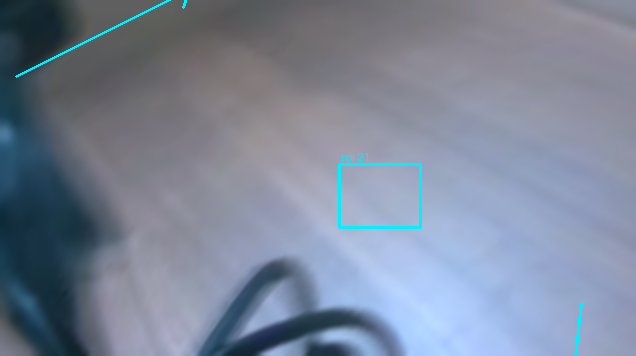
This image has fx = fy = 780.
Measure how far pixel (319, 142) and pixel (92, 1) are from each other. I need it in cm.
39.7 centimetres

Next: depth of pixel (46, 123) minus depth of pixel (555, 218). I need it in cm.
36.8 centimetres

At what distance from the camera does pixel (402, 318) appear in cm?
54.3 centimetres

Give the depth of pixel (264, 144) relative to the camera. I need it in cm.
76.7 centimetres

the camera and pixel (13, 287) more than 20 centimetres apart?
no

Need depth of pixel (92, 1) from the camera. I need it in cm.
95.6 centimetres

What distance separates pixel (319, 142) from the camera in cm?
74.4 centimetres

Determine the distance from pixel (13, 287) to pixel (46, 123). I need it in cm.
87.6 centimetres

